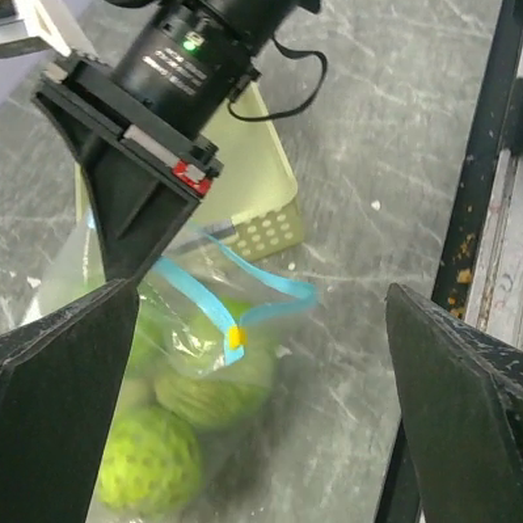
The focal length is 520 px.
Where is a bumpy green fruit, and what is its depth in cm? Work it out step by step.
Location: (152, 464)
Opposite edges: (141, 515), (167, 411)
Size in the image = sqrt((167 - 141)**2 + (515 - 411)**2) = 107 px
Real size ~ 7.2 cm
Depth = focal length * real size / size in the image = 520 * 7.2 / 107 = 35.0 cm
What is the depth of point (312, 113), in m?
0.624
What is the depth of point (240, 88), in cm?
28.6
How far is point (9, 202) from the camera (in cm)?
66.4
